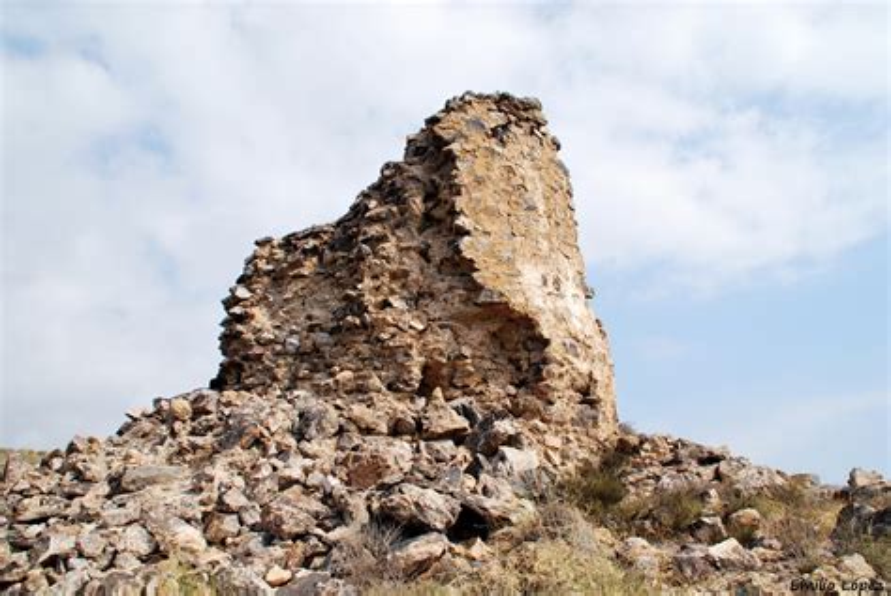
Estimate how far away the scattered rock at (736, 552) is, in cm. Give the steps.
Edge pixels: (706, 555), (753, 553)
Real size ≈ 35.6 cm
Apparent size = √((753 - 706)² + (555 - 553)²) = 47 px
Focal length ≈ 850 px
Depth = focal length × real size / apparent size = 850 × 35.6 / 47 = 643.8 cm
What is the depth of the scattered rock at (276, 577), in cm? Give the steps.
Edge pixels: (264, 576), (292, 576)
Real size ≈ 19.2 cm
Apparent size = 292 - 264 = 28 px
Depth = focal length × real size / apparent size = 850 × 19.2 / 28 = 582.9 cm
